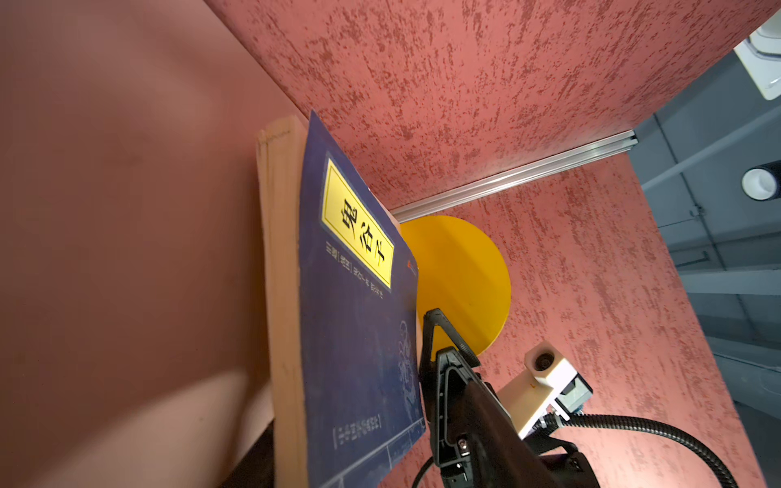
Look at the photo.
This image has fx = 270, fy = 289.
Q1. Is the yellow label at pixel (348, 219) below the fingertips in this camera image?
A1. No.

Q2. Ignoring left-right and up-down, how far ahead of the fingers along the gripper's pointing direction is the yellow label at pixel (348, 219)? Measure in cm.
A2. 7.0 cm forward.

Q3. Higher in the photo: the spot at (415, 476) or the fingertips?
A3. The fingertips are higher in the photo.

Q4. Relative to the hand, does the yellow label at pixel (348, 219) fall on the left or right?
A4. Hmm, left.

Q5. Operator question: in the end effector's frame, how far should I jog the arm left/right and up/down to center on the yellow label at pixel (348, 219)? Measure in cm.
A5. You'd move 2.0 cm left and 3.4 cm up.

